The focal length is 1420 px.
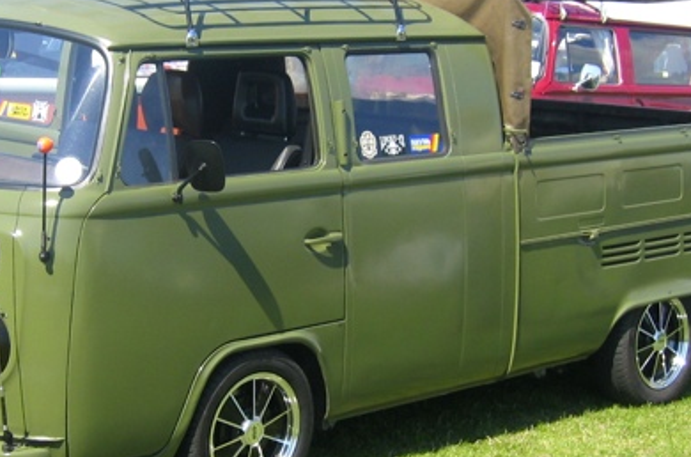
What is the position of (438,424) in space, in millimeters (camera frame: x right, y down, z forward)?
(464, 979, 7192)

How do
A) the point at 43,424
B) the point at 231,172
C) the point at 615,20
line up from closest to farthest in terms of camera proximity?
the point at 43,424, the point at 231,172, the point at 615,20

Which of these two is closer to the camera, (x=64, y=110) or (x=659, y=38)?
(x=64, y=110)

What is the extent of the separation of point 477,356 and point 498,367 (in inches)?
7.6

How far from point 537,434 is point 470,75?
1849 mm

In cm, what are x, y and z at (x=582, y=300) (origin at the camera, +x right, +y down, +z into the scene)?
(117, 35, 713)

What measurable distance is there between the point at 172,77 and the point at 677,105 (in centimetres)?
1002

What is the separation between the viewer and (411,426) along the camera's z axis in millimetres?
7143

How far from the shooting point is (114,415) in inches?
209

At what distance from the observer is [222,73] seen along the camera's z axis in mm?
6336

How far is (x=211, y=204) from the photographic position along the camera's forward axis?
554 centimetres

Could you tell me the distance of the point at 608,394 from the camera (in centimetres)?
770

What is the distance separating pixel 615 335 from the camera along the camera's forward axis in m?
7.52

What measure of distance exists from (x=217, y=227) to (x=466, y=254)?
143 cm

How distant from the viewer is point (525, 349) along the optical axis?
6906 millimetres

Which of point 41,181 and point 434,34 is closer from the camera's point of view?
point 41,181

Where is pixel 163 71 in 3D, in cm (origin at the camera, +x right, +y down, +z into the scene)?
(-71, -61, 553)

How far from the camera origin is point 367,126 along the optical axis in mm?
6173

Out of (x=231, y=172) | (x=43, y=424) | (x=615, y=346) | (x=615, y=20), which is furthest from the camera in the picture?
(x=615, y=20)

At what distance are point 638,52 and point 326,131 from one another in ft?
30.2

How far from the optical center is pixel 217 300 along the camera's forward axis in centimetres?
558

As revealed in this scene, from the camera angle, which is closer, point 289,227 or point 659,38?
point 289,227

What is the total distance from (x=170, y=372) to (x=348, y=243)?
102cm
